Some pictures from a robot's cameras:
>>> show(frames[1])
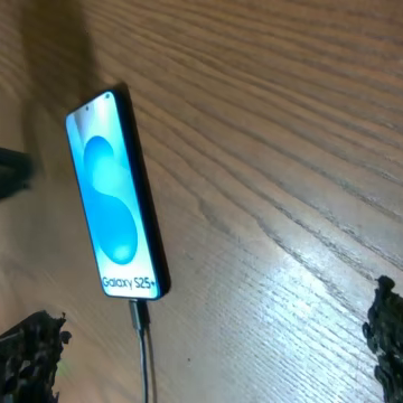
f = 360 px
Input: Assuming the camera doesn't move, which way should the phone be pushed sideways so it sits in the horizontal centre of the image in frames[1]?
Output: right
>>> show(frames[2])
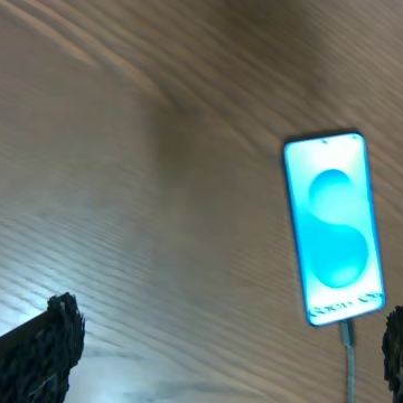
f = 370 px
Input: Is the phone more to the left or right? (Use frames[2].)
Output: right
